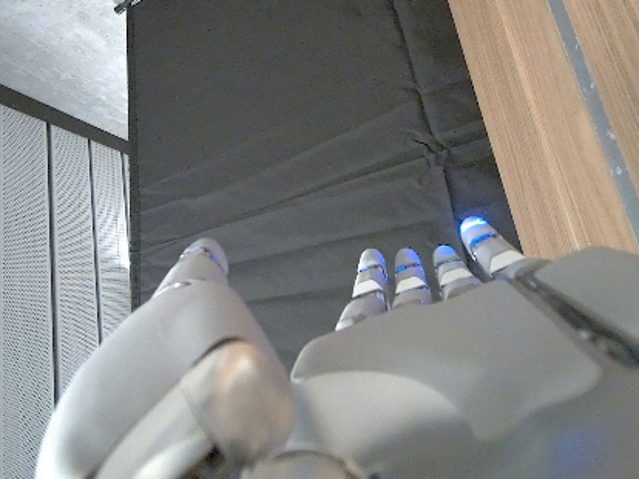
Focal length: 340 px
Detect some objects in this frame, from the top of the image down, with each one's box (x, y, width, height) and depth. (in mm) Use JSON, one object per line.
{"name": "white perforated panel", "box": [51, 127, 48, 265], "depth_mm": 1489}
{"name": "white perforated panel", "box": [91, 142, 40, 196], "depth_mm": 1705}

